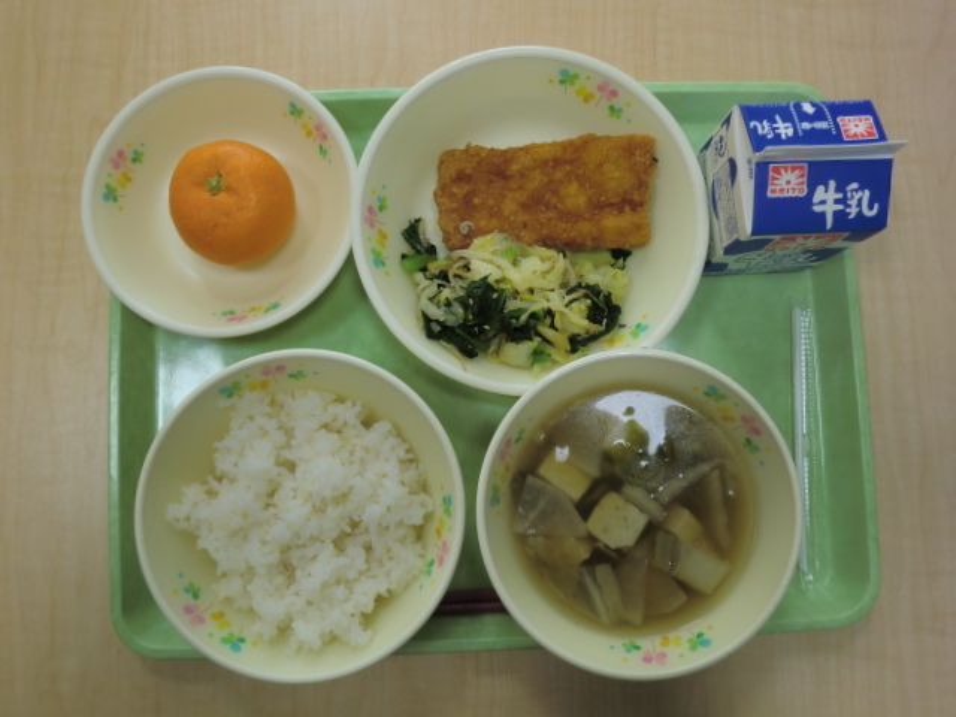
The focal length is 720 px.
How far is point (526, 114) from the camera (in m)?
0.328
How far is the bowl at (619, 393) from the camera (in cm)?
32.9
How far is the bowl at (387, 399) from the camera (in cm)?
32.6
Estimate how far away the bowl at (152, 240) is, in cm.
34.9
